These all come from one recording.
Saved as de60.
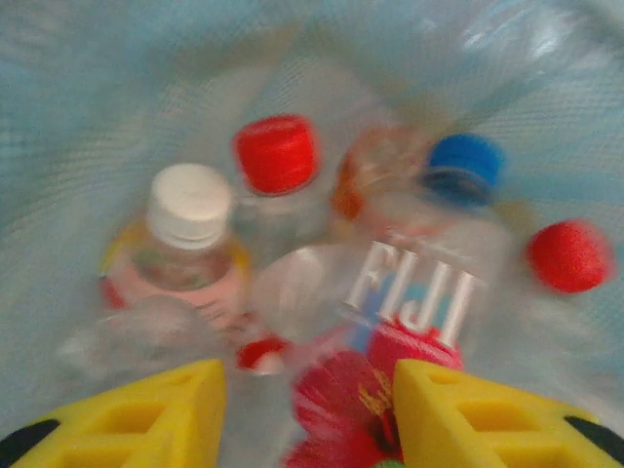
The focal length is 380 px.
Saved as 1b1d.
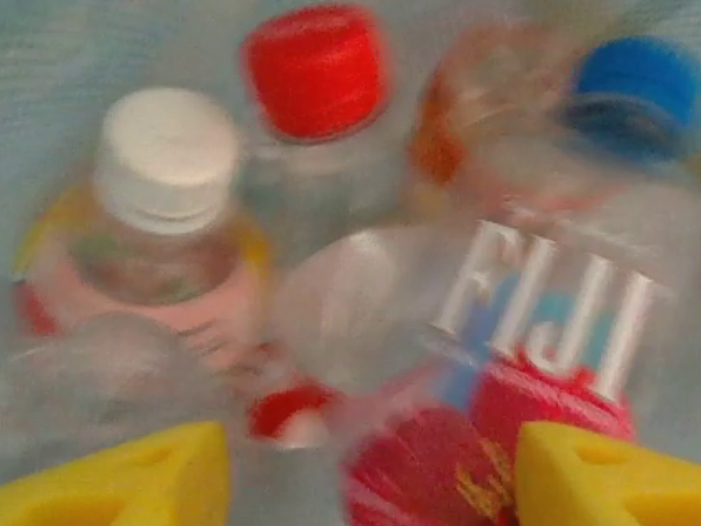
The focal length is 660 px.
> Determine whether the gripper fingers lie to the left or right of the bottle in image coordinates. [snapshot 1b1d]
right
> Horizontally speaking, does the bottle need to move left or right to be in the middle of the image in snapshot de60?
right
